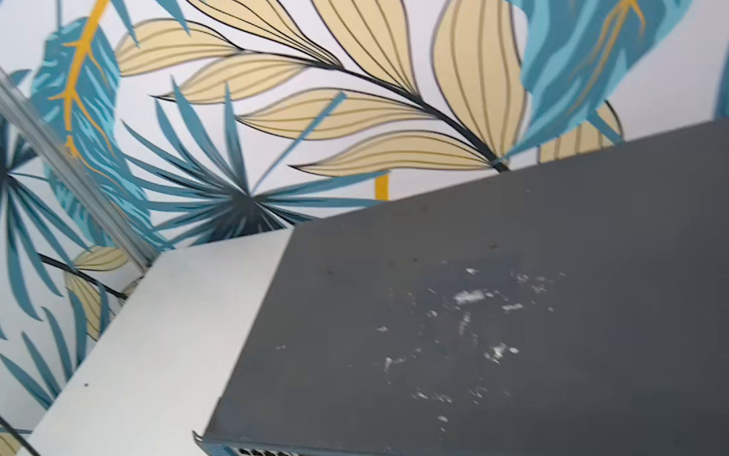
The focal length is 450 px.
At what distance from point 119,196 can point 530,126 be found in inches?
25.79

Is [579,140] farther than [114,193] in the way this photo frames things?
No

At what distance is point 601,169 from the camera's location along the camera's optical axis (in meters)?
0.440

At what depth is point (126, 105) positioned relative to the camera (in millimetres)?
640

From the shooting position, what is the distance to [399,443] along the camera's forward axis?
0.309 meters

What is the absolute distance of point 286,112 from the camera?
0.591 metres

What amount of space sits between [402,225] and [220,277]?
1.021 feet

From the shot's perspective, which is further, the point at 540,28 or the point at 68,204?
the point at 68,204

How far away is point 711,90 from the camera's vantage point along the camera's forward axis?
1.596 ft

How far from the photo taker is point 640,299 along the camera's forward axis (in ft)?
1.096

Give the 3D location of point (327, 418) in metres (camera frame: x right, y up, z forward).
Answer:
(-0.031, -0.140, 0.345)

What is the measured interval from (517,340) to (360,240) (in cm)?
20.7

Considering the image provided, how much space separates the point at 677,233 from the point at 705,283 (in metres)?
0.046

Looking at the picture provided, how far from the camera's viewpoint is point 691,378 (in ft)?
0.933

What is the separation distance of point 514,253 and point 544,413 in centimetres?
14.2

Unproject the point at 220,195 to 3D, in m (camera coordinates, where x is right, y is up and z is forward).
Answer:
(-0.232, 0.047, 0.703)

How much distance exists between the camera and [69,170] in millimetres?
733

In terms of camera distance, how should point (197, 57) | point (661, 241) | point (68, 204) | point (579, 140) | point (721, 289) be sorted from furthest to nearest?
point (68, 204)
point (197, 57)
point (579, 140)
point (661, 241)
point (721, 289)

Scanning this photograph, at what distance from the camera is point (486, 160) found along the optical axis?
570mm

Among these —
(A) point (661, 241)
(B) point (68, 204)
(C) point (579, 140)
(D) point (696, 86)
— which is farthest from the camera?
(B) point (68, 204)

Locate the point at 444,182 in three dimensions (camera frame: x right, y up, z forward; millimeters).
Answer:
(90, 49, 600)

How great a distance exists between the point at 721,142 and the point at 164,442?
554mm

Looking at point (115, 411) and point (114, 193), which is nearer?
point (115, 411)
